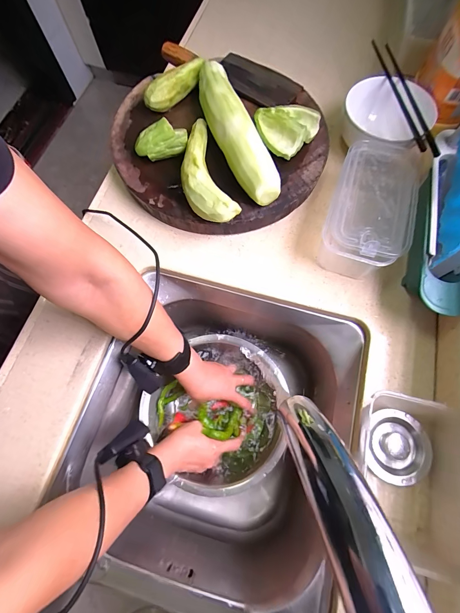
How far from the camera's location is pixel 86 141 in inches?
71.16

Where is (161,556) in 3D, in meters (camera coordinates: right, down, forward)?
(-0.094, 0.342, 0.383)

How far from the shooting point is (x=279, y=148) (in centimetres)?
46.1

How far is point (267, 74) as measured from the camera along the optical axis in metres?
0.543

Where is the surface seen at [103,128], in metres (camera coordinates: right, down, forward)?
(-0.801, -1.128, 1.772)

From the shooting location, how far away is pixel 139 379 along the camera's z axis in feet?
1.396

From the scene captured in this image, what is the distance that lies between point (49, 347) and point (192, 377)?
0.695 ft

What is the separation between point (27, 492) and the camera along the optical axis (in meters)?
0.346

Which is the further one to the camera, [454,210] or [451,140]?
[451,140]

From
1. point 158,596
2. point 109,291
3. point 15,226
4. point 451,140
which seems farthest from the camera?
point 451,140

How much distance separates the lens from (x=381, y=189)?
0.407 meters

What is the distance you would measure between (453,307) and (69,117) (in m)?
2.225

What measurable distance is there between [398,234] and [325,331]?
0.569ft

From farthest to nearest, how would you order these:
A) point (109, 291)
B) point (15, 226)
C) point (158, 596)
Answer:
1. point (158, 596)
2. point (109, 291)
3. point (15, 226)

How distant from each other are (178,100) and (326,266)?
0.398 metres

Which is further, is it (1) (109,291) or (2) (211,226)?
(2) (211,226)

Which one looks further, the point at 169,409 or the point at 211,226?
the point at 169,409

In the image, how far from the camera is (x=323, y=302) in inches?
16.93

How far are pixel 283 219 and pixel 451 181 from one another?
0.238 m

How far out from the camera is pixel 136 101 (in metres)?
0.523

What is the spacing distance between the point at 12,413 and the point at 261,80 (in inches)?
27.12

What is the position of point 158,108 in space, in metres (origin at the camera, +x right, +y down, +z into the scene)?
(-0.124, -0.343, 0.484)

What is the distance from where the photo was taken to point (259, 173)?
1.295ft
